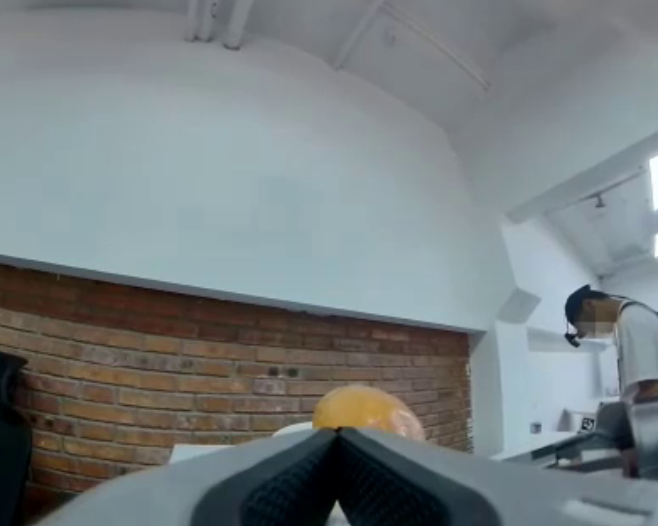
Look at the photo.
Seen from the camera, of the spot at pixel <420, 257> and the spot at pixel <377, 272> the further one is the spot at pixel <420, 257>.
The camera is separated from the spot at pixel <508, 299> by 1.21 m.
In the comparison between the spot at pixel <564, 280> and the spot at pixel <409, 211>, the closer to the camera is the spot at pixel <409, 211>.
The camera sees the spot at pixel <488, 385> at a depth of 1.17 m.
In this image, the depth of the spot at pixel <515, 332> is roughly 1.31 m.
